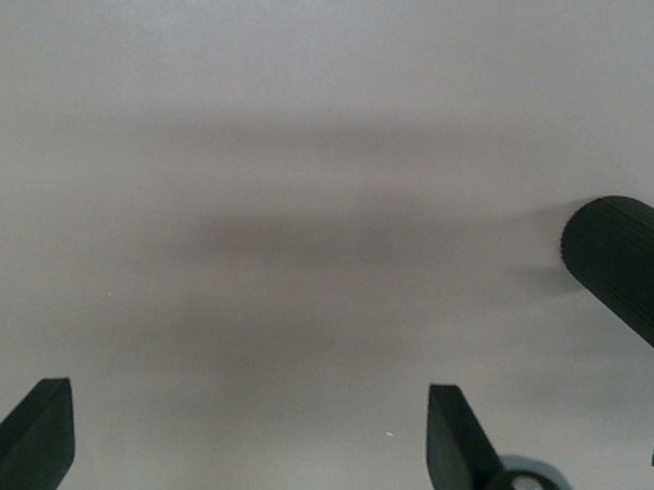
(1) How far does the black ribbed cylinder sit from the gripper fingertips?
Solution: 15.9 inches
